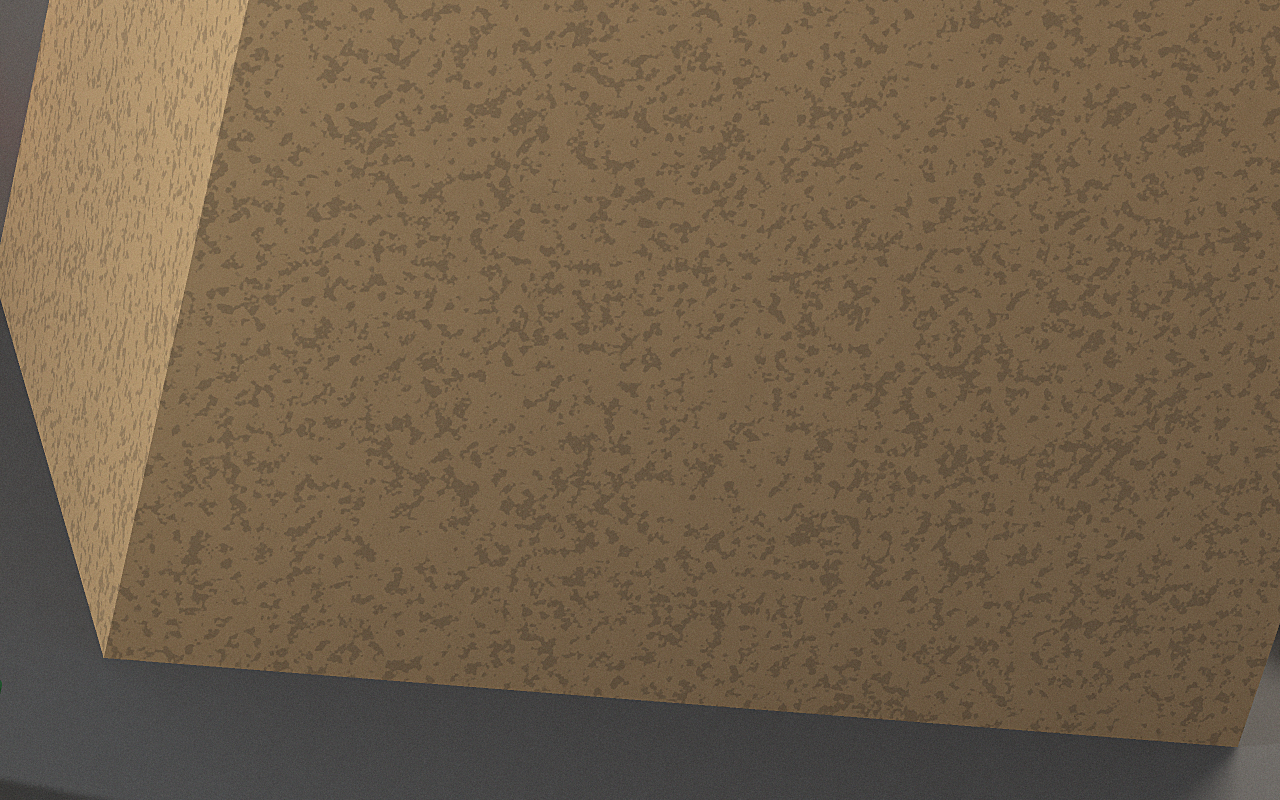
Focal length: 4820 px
[request] please estimate depth for the point at (300,58)
[reply] Approximately 42.7 inches
[request] please estimate depth for the point at (1026,715)
[reply] Approximately 48.2 inches
[request] please estimate depth for the point at (789,572)
[reply] Approximately 46.7 inches
[request] please estimate depth for the point at (780,581)
[reply] Approximately 46.7 inches
[request] please estimate depth for the point at (1055,652)
[reply] Approximately 47.9 inches
[request] please estimate depth for the point at (98,185)
[reply] Approximately 47.4 inches
